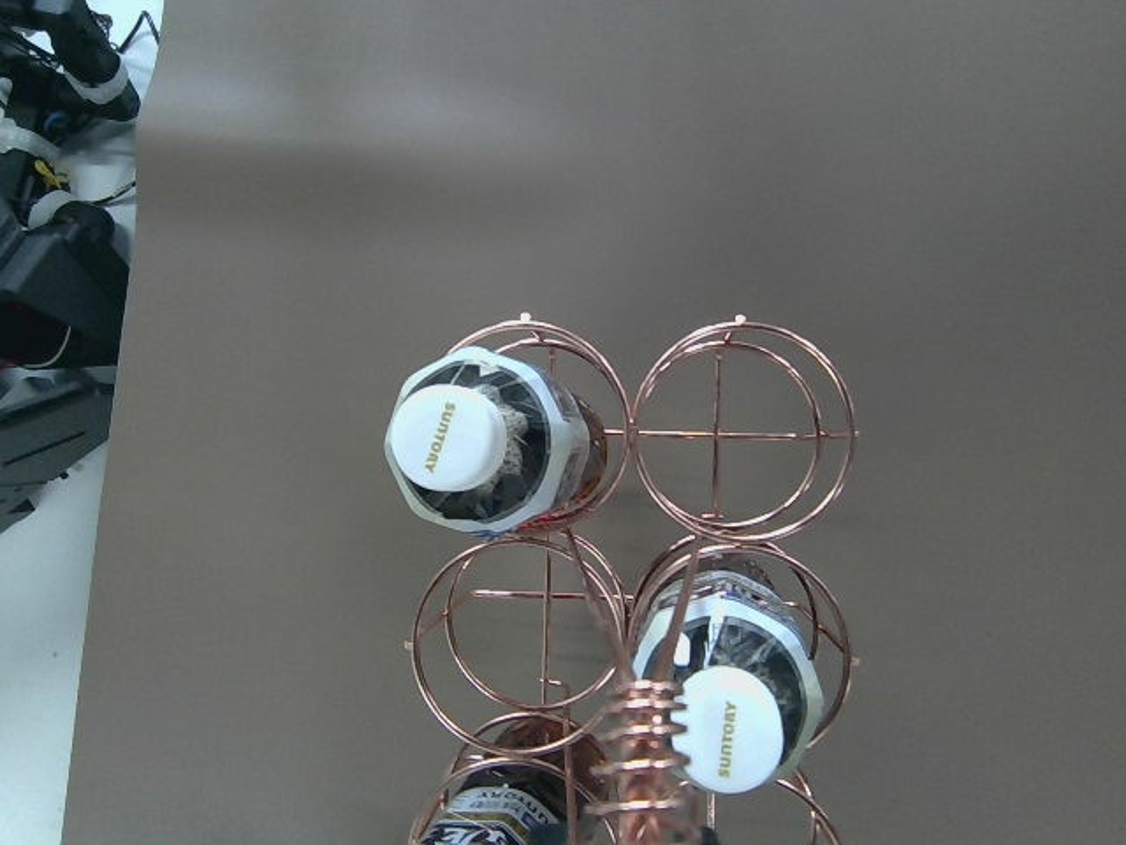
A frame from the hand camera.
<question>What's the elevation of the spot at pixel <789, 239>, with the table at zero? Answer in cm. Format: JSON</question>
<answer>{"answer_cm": 0.0}</answer>
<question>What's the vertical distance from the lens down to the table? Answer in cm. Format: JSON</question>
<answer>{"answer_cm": 49.0}</answer>
